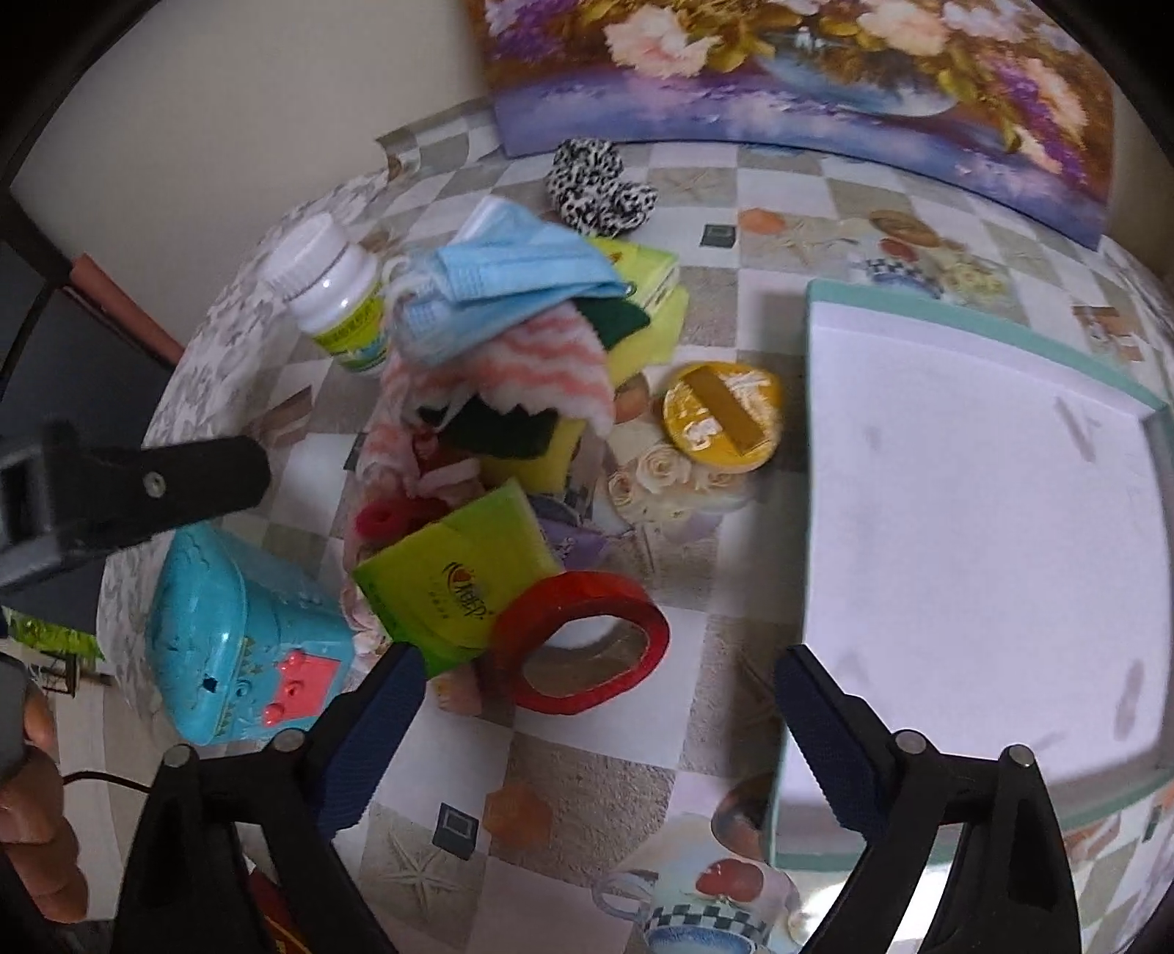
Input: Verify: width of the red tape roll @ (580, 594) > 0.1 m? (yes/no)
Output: No.
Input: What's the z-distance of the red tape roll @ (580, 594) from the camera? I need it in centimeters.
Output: ~13 cm.
